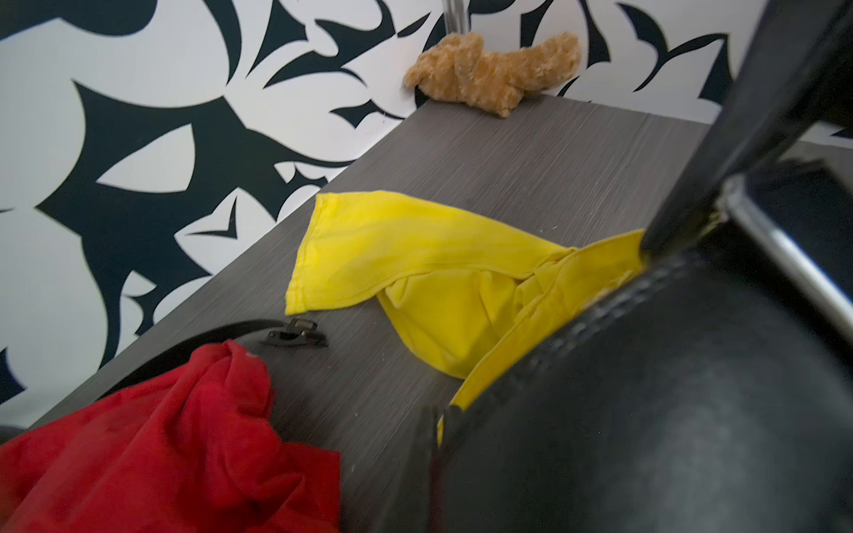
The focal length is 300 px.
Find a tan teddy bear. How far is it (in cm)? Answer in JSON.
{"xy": [457, 73], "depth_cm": 53.3}
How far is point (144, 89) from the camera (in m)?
0.35
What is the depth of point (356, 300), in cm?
37.9
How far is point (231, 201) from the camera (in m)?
0.47
